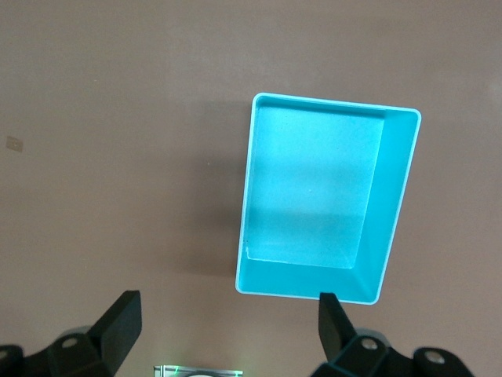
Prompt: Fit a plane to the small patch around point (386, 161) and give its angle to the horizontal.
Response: around 87 deg

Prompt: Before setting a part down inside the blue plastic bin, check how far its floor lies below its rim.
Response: around 3.9 inches

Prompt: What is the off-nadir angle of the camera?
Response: around 15 deg

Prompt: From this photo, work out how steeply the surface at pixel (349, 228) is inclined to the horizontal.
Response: around 1 deg

